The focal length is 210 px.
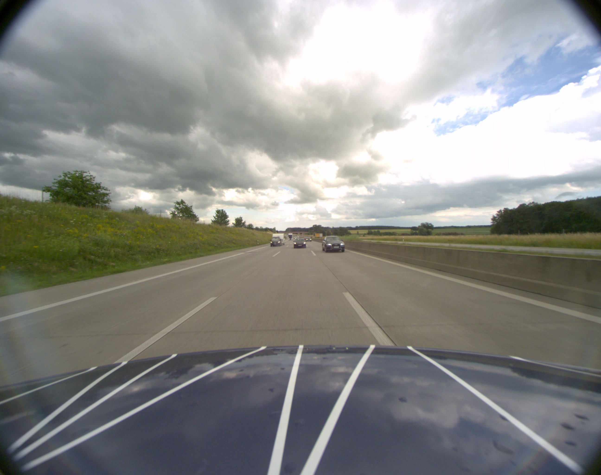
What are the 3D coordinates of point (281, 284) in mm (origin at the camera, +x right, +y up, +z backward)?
(-719, -1575, -7555)

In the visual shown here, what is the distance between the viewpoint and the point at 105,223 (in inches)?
797

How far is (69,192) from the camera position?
23526 mm

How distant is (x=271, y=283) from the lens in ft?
25.4

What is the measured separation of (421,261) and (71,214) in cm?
2736

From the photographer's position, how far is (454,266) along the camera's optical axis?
781cm

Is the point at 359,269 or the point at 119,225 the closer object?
the point at 359,269

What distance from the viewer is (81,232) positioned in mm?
16099

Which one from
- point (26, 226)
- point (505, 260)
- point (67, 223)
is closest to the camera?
point (505, 260)

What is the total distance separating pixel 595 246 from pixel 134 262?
4047 centimetres

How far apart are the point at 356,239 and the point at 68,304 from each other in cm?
2400

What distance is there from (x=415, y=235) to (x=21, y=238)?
6155 centimetres

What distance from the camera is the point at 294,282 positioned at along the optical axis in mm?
7781

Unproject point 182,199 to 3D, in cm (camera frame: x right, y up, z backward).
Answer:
(-2778, 933, -4923)

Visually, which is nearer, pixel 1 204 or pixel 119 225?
pixel 1 204

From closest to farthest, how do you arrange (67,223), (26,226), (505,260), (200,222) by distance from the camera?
(505,260), (26,226), (67,223), (200,222)

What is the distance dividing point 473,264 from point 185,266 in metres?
14.4

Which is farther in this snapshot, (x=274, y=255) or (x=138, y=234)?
(x=138, y=234)

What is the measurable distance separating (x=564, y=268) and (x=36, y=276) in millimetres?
19131

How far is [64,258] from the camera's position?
11.6 meters

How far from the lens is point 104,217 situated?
19.9 metres

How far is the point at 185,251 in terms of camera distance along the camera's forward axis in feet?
77.6

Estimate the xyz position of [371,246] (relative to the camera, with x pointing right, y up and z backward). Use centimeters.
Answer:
(569, -53, -1719)
